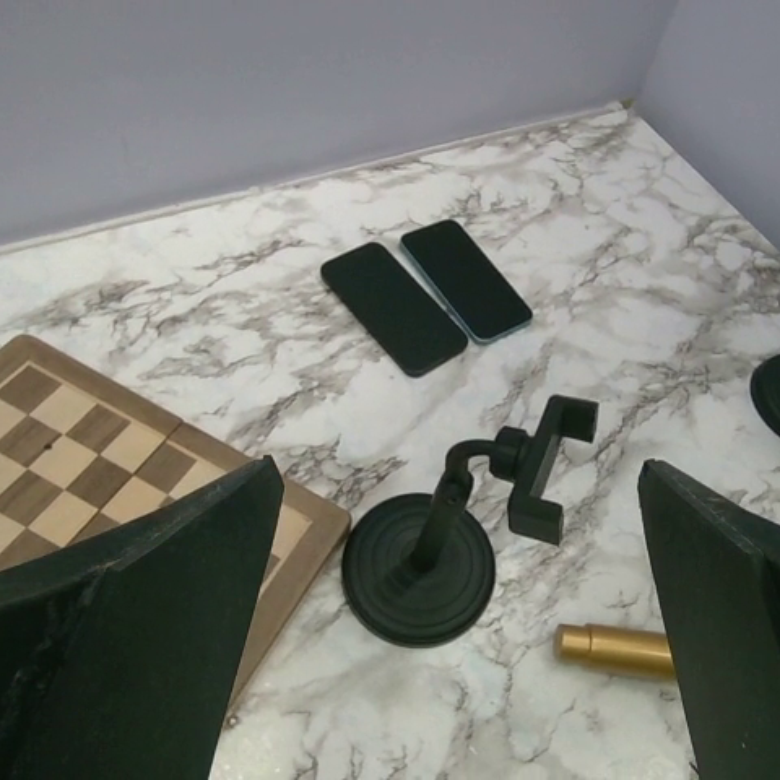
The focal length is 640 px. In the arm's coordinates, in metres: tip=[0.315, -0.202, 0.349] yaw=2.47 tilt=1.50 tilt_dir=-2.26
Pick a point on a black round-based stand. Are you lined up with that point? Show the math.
Black round-based stand: pixel (413, 608)
Going straight down, the gripper lands at: (366, 716)
Offset right in the image ≈ 0.024 m
Offset up in the image ≈ 0.066 m
Image right, in the arm's axes = (cos(yaw), sin(yaw)) = (cos(2.47), sin(2.47)) = (-0.783, 0.622)
Image up, in the arm's axes = (-sin(yaw), cos(yaw)) = (-0.622, -0.783)
Move = offset right × image right + offset up × image up = 0.024 × (-0.783, 0.622) + 0.066 × (-0.622, -0.783) = (-0.060, -0.037) m
New position = tip + move = (0.315, -0.202) + (-0.060, -0.037) = (0.255, -0.239) m
Length of the move = √((-0.060)² + (-0.037)²) = 0.070 m
Lined up (within 0.02 m)? 0.070 ≥ 0.02, so no
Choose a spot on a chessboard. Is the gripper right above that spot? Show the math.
Chessboard: pixel (70, 455)
Going straight down, the gripper lands at: (366, 716)
Offset right in the image ≈ -0.219 m
Offset up in the image ≈ 0.147 m
Image right, in the arm's axes = (cos(yaw), sin(yaw)) = (cos(2.47), sin(2.47)) = (-0.783, 0.622)
Image up, in the arm's axes = (-sin(yaw), cos(yaw)) = (-0.622, -0.783)
Move = offset right × image right + offset up × image up = -0.219 × (-0.783, 0.622) + 0.147 × (-0.622, -0.783) = (0.080, -0.251) m
New position = tip + move = (0.315, -0.202) + (0.080, -0.251) = (0.395, -0.453) m
Length of the move = √(0.080² + (-0.251)²) = 0.263 m
Lined up (within 0.02 m)? 0.263 ≥ 0.02, so no
